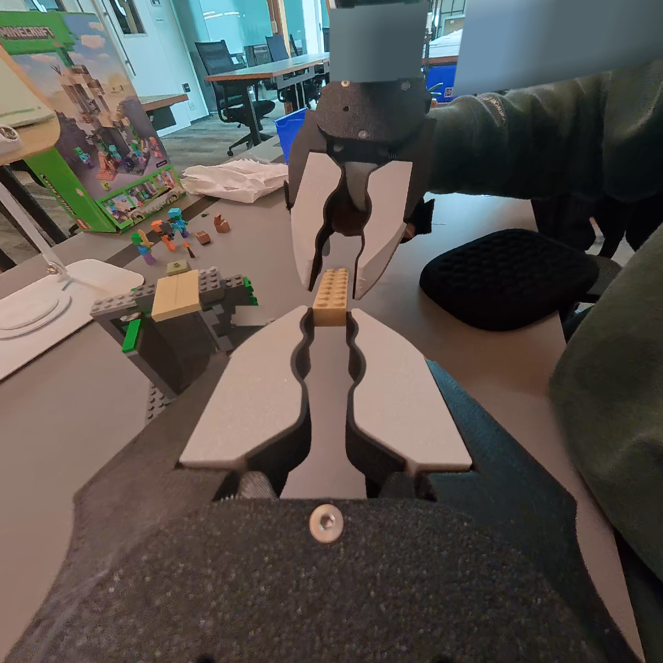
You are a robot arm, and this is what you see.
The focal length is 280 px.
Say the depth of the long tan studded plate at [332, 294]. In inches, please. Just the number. 5.7
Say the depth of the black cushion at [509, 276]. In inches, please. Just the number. 11.6
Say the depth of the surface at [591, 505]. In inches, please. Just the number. 6.7
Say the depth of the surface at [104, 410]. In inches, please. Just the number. 9.7
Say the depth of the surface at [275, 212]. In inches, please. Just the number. 20.0
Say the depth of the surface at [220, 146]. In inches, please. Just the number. 153.4
